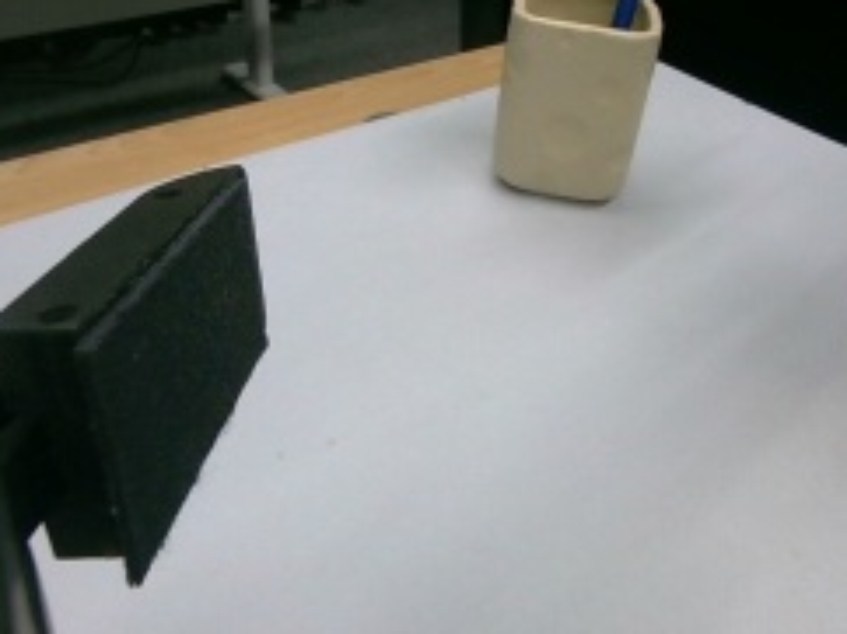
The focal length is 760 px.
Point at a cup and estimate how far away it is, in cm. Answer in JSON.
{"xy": [575, 61], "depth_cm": 40.0}
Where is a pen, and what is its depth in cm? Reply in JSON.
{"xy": [624, 19], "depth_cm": 43.0}
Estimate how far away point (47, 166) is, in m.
0.454
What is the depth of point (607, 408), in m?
0.324
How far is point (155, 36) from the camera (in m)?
2.133
